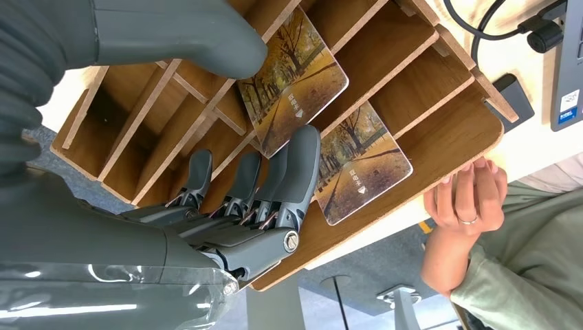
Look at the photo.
Seen from the camera, the spot at (476, 267) lies further off than the spot at (465, 191) by about 142 millimeters.
The vector from the spot at (476, 267) to the spot at (465, 191) has a length of 211 millimeters.
The camera is separated from the spot at (480, 62) by 219 millimeters.
The segment joining the spot at (480, 62) and the spot at (447, 189) has a length of 124 millimeters.
The distance between the lens and the spot at (491, 251) is 491 millimeters.
